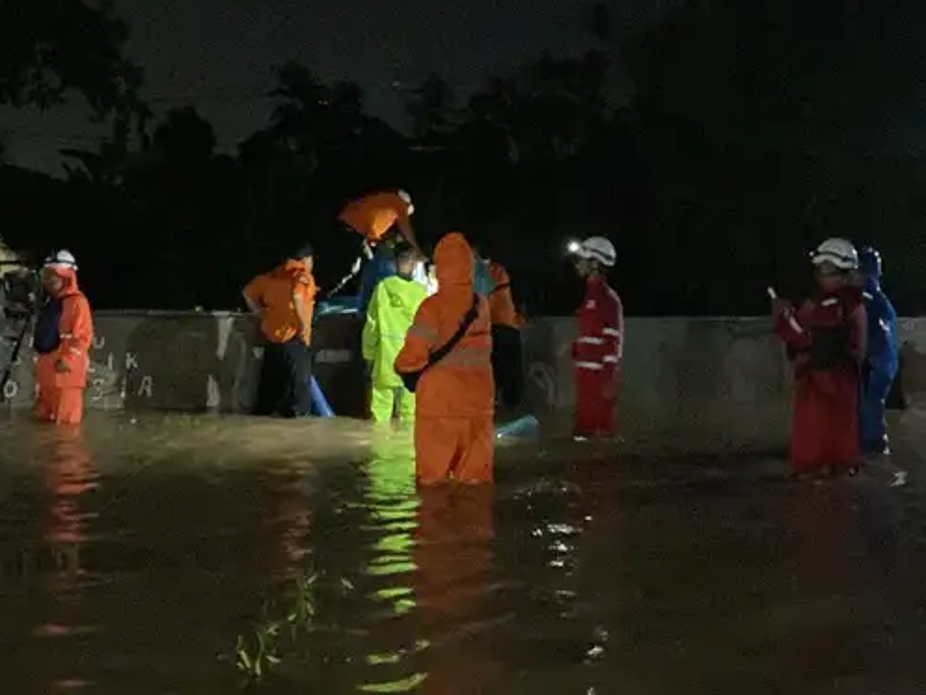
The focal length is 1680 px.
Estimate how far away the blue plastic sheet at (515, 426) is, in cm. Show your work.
Edges: (496, 435), (539, 422)
Real size ≈ 37.9 cm
Size in pixels = sqrt((539 - 496)^2 + (435 - 422)^2) = 45 px
Depth = focal length * real size / size in pixels = 1680 * 37.9 / 45 = 1414.9 cm
